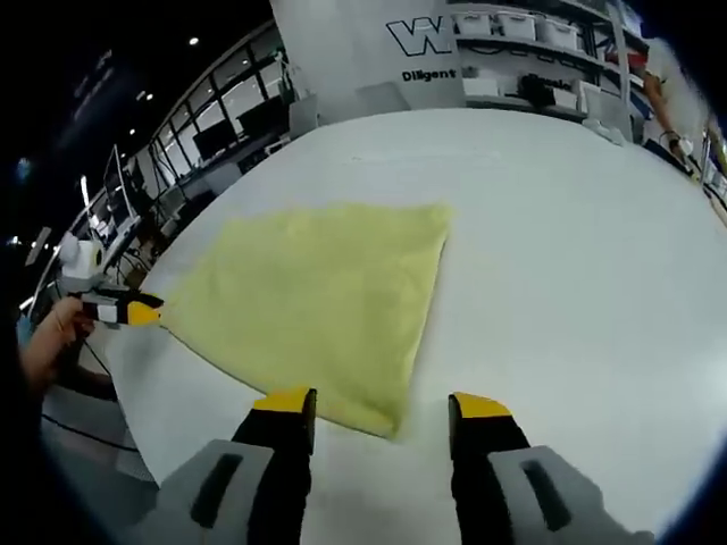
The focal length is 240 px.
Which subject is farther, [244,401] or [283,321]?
[283,321]

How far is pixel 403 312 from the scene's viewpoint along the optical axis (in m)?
0.151

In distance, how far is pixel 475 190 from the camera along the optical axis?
0.226m

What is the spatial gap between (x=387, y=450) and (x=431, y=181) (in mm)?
258

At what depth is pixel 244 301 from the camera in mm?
185

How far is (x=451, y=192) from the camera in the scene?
0.230 meters

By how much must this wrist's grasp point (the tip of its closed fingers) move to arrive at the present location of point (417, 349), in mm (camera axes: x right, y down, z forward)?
(13, -17, 9)

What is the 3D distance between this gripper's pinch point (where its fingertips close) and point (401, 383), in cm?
0.5

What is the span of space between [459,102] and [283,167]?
1.773 m

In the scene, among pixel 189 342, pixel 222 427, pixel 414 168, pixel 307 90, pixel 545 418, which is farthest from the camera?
pixel 307 90

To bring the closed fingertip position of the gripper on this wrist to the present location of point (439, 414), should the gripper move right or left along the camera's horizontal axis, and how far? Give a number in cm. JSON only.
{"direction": "right", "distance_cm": 2.2}

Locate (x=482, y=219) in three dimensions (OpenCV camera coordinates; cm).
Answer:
(9.5, -5.9, 19.6)

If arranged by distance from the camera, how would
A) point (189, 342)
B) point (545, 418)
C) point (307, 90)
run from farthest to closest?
1. point (307, 90)
2. point (189, 342)
3. point (545, 418)

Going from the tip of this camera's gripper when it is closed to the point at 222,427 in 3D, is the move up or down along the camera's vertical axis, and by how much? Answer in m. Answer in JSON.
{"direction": "down", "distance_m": 0.045}

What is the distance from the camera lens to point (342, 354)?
14.2 cm

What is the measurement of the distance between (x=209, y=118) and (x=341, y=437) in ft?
10.224

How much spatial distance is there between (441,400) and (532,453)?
0.069 m

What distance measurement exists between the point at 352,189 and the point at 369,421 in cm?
24.2

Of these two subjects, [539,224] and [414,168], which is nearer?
[539,224]

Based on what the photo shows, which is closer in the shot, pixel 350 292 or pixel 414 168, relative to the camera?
pixel 350 292

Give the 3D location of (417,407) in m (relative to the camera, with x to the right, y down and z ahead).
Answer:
(0.022, 0.066, 0.116)

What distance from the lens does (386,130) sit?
0.408 m

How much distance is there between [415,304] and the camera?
0.503ft

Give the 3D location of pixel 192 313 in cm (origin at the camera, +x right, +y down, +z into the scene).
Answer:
(-18.9, 3.0, 19.2)

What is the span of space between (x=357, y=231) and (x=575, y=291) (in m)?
0.190

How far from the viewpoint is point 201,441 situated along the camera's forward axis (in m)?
0.113

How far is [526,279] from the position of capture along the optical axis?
0.493ft
